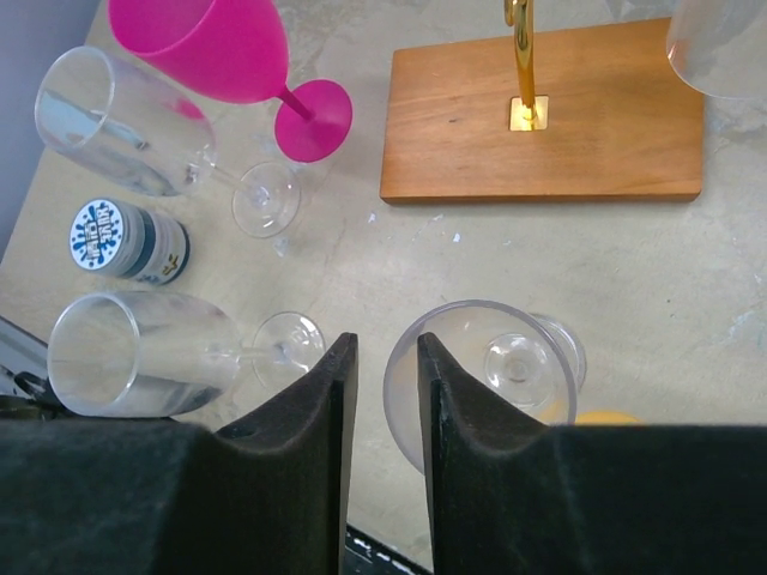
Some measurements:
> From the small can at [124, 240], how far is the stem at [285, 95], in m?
0.171 m
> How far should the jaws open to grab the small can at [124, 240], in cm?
6.0 cm
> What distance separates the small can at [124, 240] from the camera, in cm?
37.1 cm
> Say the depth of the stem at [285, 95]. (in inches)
14.1 in
